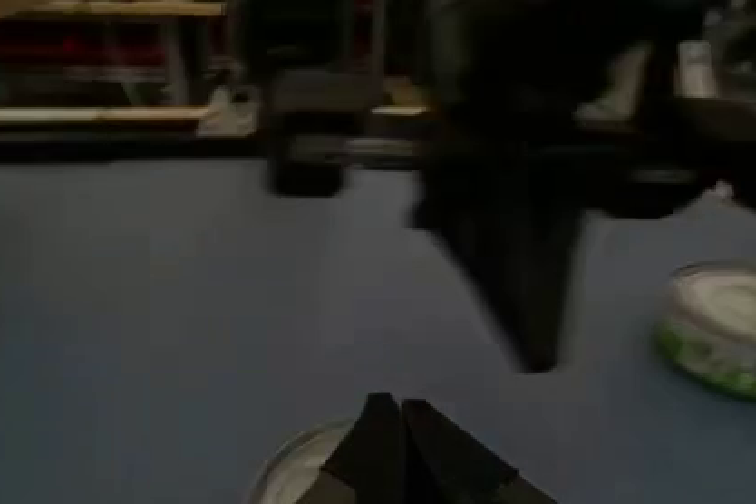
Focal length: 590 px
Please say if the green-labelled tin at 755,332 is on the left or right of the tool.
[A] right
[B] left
[A]

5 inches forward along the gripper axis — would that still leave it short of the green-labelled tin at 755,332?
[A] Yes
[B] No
[A]

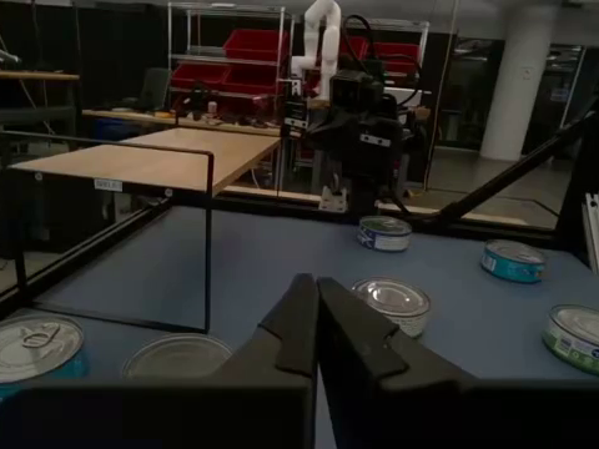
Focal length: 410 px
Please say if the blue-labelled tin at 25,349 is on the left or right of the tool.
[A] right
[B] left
[B]

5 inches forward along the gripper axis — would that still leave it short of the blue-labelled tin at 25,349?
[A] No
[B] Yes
[B]

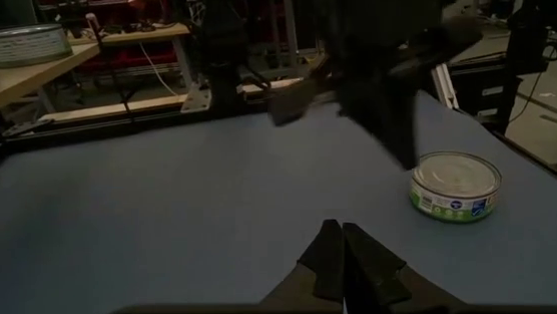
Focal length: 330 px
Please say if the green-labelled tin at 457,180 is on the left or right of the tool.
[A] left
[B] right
[B]

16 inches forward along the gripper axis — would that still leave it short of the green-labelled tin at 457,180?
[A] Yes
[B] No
[B]

